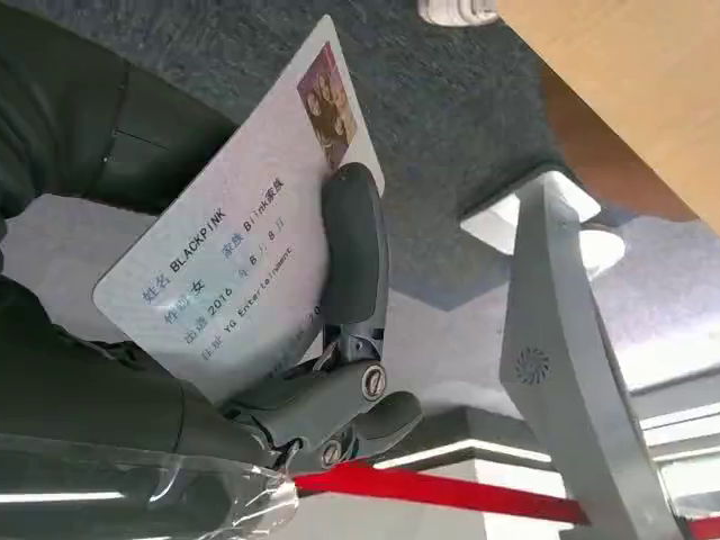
how far between point (188, 26) and point (361, 72)
I need it in centimetres. Around 33.3 cm.
Now find how far point (252, 46) is from point (207, 51). I need it in centimetres. I'd say 8.5 cm.
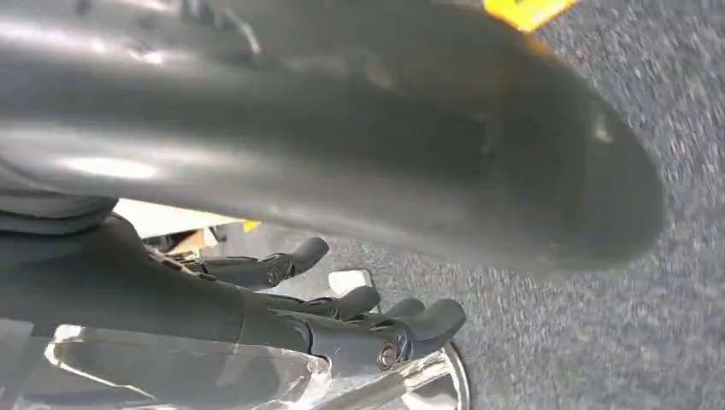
how far between point (698, 213) and point (691, 292)
I need it in centimetres. Around 10.9 cm.
Now find how far point (527, 278) is from point (387, 254). I need it in centimetres. I'd say 46.2 cm.
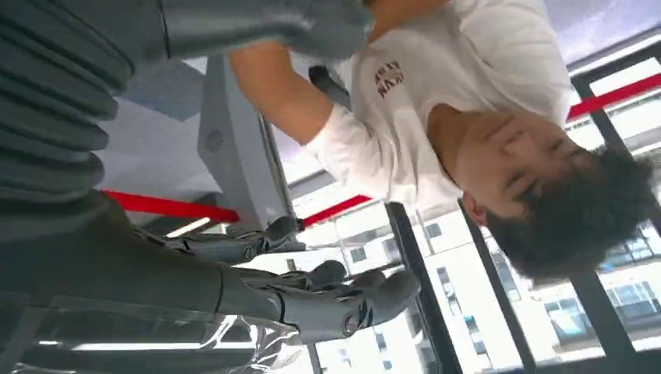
how far between point (212, 62) and point (242, 162)
I need it in centimetres. Around 48.0 cm.
Now find how far point (233, 171) is from point (249, 198). I need it in centimetres. I'd say 12.7 cm.
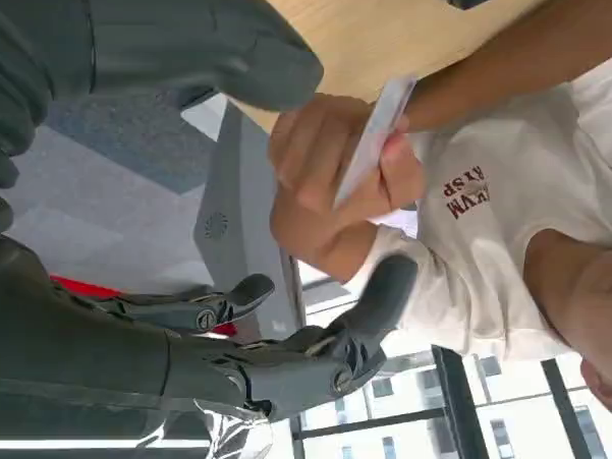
how far between point (496, 80) and point (485, 303)
I need it in centimetres. Around 28.3 cm.
Now find how far point (389, 68) is from point (533, 322). I need it in centimetres. I'd say 36.0 cm.
